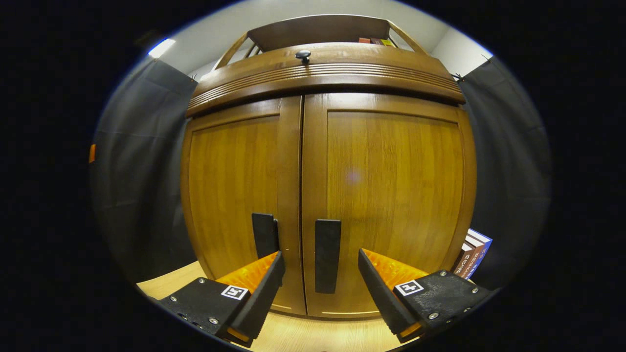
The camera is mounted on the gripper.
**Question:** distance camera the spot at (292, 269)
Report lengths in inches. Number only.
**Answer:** 8.6

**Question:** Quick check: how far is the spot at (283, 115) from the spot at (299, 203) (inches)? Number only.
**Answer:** 5.7

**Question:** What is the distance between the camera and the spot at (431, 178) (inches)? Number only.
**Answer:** 6.9

